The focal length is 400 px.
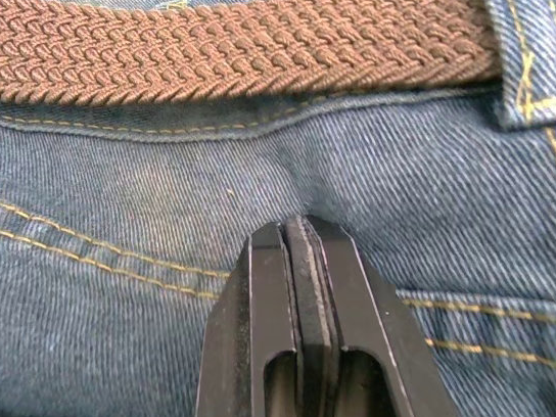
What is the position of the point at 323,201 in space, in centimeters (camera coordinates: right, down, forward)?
(1.0, -0.2, 9.2)

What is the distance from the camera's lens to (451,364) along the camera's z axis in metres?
0.076

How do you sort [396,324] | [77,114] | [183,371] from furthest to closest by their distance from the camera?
[77,114], [183,371], [396,324]

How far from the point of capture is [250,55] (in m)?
0.096

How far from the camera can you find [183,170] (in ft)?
0.341

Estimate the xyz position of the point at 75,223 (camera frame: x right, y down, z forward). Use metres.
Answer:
(-0.052, 0.004, 0.100)

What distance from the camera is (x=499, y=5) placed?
0.081m

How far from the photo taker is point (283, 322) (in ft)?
0.201

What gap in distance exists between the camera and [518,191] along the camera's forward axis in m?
0.076

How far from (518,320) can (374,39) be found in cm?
6.4

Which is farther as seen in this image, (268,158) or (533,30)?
(268,158)

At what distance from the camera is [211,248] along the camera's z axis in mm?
96

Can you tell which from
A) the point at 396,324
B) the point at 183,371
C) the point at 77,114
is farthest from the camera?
the point at 77,114

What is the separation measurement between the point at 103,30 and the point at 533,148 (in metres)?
0.108

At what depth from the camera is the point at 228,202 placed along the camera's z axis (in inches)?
3.94

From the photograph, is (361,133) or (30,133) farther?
(30,133)

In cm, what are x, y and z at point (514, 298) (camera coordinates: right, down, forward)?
(4.4, 1.7, 7.5)

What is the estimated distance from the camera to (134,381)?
0.084 m

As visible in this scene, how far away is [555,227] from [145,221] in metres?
0.089

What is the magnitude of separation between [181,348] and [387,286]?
1.84 inches

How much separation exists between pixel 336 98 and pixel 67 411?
0.092 metres

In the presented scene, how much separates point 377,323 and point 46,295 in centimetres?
7.5

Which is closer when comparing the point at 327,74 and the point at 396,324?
the point at 396,324
